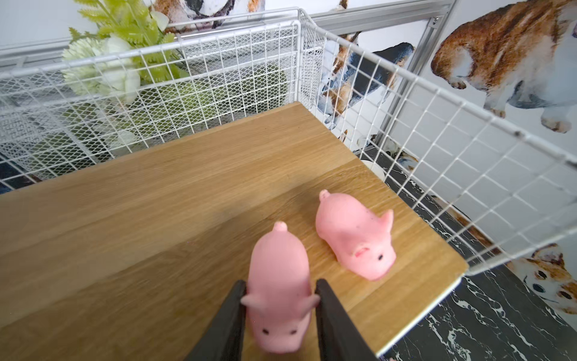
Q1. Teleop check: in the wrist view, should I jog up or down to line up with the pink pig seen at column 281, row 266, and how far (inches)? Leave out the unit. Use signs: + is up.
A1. +0.9

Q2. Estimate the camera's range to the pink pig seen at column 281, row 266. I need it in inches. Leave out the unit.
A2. 3.1

